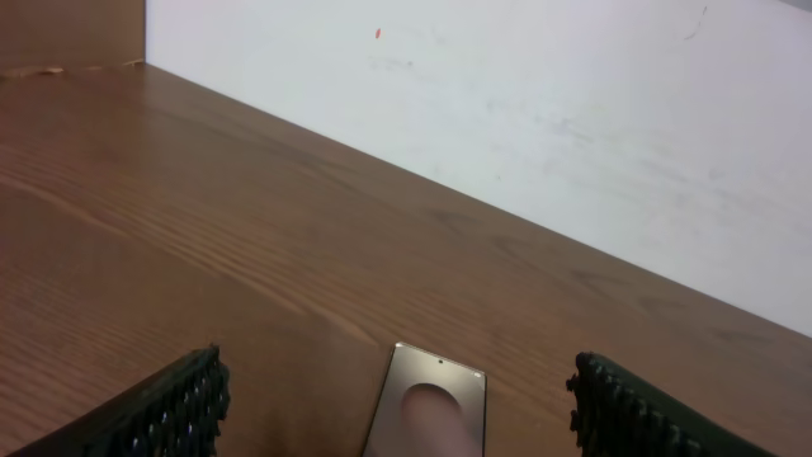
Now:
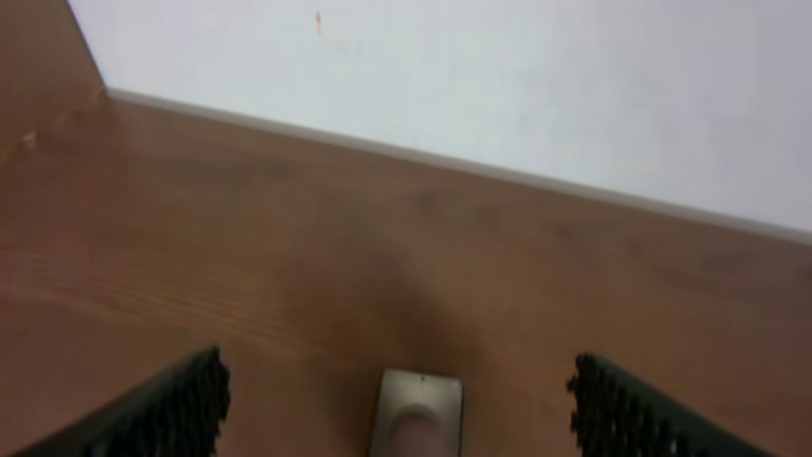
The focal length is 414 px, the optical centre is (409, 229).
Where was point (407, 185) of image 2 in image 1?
[426, 203]
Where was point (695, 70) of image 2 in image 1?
[707, 143]
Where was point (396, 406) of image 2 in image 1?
[410, 377]
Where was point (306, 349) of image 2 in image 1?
[309, 306]
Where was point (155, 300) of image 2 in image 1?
[147, 222]
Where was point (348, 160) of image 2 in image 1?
[369, 171]
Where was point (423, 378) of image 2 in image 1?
[441, 361]
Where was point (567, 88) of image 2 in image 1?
[591, 140]
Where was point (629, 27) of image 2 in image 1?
[653, 92]
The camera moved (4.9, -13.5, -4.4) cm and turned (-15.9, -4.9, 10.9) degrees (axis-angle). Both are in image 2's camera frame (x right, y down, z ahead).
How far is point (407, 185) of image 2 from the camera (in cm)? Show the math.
Match in image 1: (426, 203)
Lens distortion: small
Without the rotation = (426, 203) rotated by (15.9, 4.9, -10.9) degrees = (447, 76)
Disparity in y = 76 - 185 = -109 px
Pixels from centre = 76 - 229 = -153 px
Depth = (focal length * move down - pixels from centre * move ahead) / disparity = (414 * (-13.5) - (-153) * (-4.4)) / (-109) = (-5589 - 673.2) / (-109) = -6262.2 / (-109) = 57.5 cm
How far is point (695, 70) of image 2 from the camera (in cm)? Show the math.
Match in image 1: (707, 143)
Lens distortion: small
Without the rotation = (707, 143) rotated by (15.9, 4.9, -10.9) degrees = (771, -73)
Disparity in y = -73 - 70 = -143 px
Pixels from centre = -73 - 229 = -302 px
Depth = (focal length * move down - pixels from centre * move ahead) / disparity = (414 * (-13.5) - (-302) * (-4.4)) / (-143) = (-5589 - 1328.8) / (-143) = -6917.8 / (-143) = 48.4 cm
